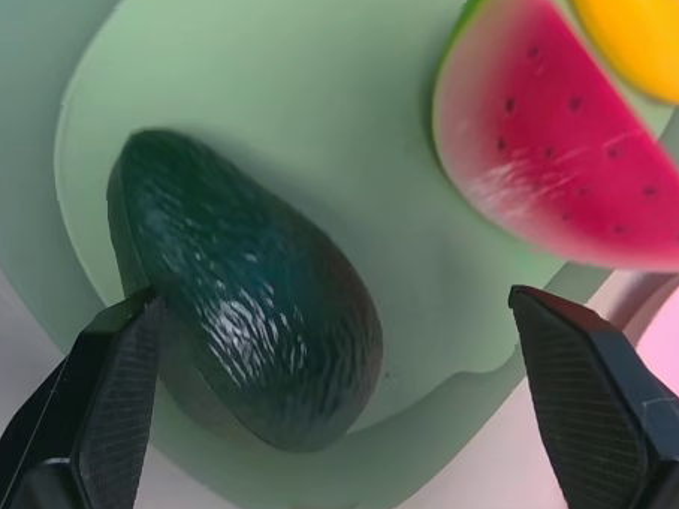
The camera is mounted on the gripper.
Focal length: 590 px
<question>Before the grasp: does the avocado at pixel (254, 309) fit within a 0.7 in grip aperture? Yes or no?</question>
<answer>No</answer>
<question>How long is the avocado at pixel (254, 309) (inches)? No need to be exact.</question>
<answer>4 in</answer>
